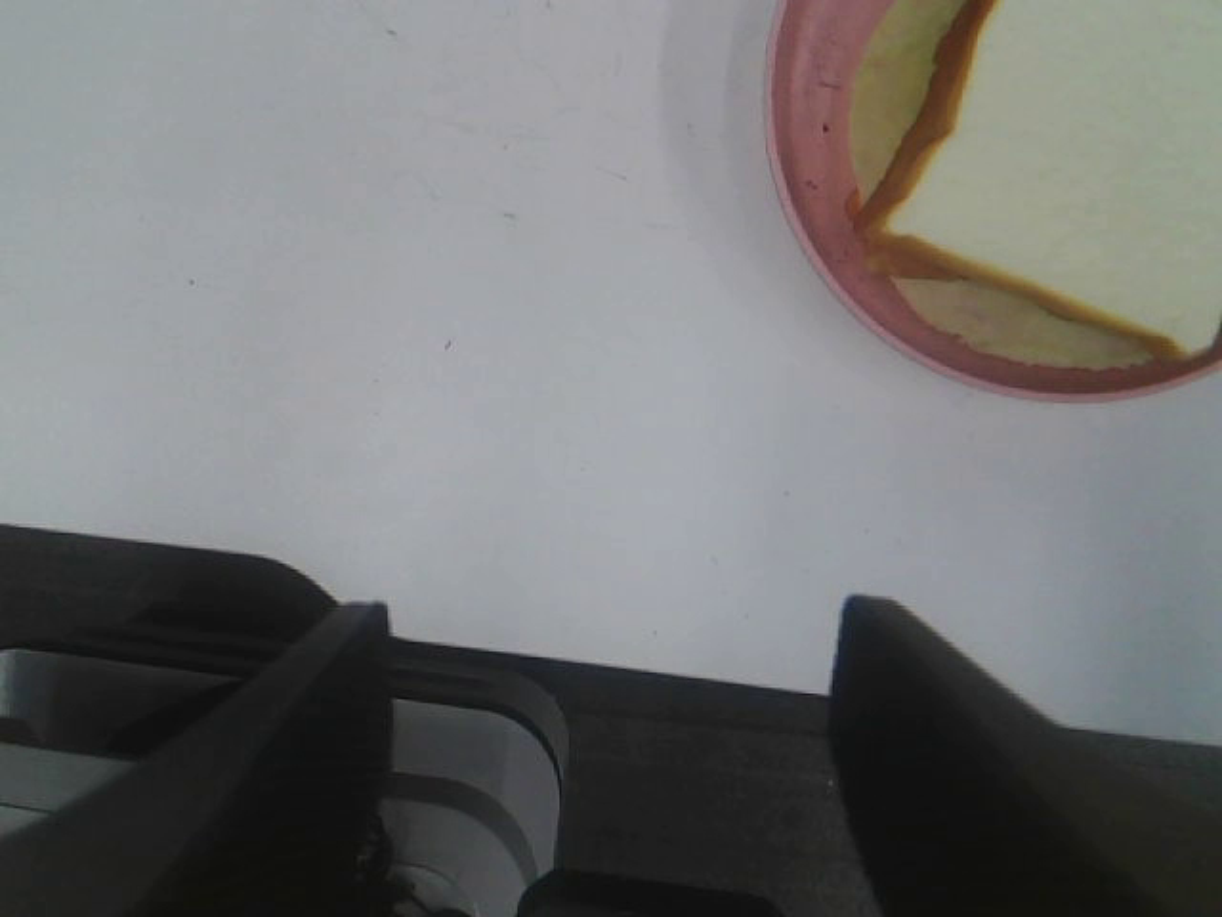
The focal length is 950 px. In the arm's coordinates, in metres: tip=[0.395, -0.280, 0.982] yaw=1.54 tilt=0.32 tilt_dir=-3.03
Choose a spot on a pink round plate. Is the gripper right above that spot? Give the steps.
Pink round plate: pixel (821, 37)
Going straight down, the gripper lands at: (624, 476)
Offset right in the image ≈ 0.072 m
Offset up in the image ≈ 0.163 m
Image right, in the arm's axes = (cos(yaw), sin(yaw)) = (cos(1.54), sin(1.54)) = (0.031, 1.000)
Image up, in the arm's axes = (-sin(yaw), cos(yaw)) = (-1.000, 0.031)
Move = offset right × image right + offset up × image up = 0.072 × (0.031, 1.000) + 0.163 × (-1.000, 0.031) = (-0.161, 0.077) m
Target = tip + move = (0.395, -0.280) + (-0.161, 0.077) = (0.234, -0.203) m
Length of the move = √((-0.161)² + 0.077²) = 0.178 m
Lined up (within 0.02 m)? 0.178 ≥ 0.02, so no
